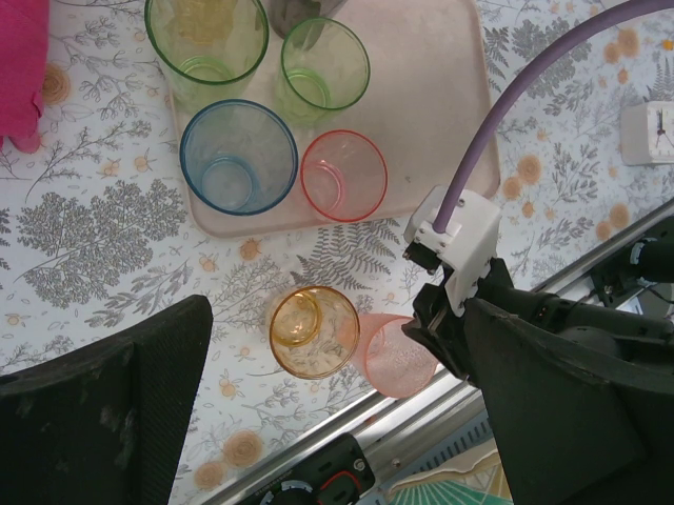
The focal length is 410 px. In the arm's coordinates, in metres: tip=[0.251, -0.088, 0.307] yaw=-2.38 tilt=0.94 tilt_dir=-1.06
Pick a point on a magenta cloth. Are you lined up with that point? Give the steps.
Magenta cloth: at (24, 18)
Where the gripper would land if lowered straight down: (249, 278)
Gap right in the picture ≈ -0.185 m
Gap up in the picture ≈ 0.211 m
Picture right, in the arm's axes = (cos(yaw), sin(yaw)) = (cos(-2.38), sin(-2.38)) = (-0.724, -0.690)
Picture up, in the arm's axes = (-sin(yaw), cos(yaw)) = (0.690, -0.724)
Move = gap right × picture right + gap up × picture up = -0.185 × (-0.724, -0.690) + 0.211 × (0.690, -0.724) = (0.280, -0.025) m
Goal = tip + move = (0.251, -0.088) + (0.280, -0.025) = (0.531, -0.113) m
Distance to move = √(0.280² + (-0.025)²) = 0.281 m
Lined up (within 0.02 m)? 0.281 ≥ 0.02, so no
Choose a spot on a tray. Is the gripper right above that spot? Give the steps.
Tray: at (422, 109)
Where the gripper would land if lowered straight down: (249, 278)
Gap right in the picture ≈ 0.205 m
Gap up in the picture ≈ 0.204 m
Picture right, in the arm's axes = (cos(yaw), sin(yaw)) = (cos(-2.38), sin(-2.38)) = (-0.724, -0.690)
Picture up, in the arm's axes = (-sin(yaw), cos(yaw)) = (0.690, -0.724)
Move = gap right × picture right + gap up × picture up = 0.205 × (-0.724, -0.690) + 0.204 × (0.690, -0.724) = (-0.008, -0.289) m
Goal = tip + move = (0.251, -0.088) + (-0.008, -0.289) = (0.243, -0.377) m
Distance to move = √((-0.008)² + (-0.289)²) = 0.289 m
Lined up (within 0.02 m)? 0.289 ≥ 0.02, so no
